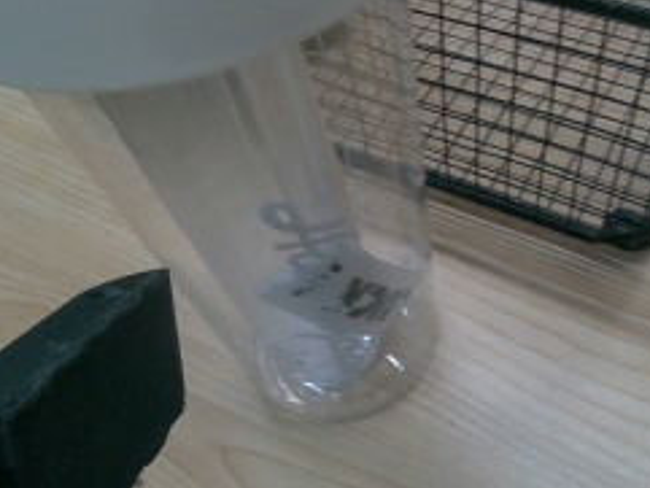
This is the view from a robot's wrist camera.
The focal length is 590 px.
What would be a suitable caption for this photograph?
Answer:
Clear container beside a black wire basket
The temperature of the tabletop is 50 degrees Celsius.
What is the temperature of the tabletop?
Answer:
The temperature of the tabletop is 50 degrees Celsius.
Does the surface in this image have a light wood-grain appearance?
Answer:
Yes, it does.
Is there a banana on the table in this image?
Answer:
No, there is not.
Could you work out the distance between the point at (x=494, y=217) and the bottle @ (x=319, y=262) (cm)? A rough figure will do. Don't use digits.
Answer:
Thirteen centimetres.
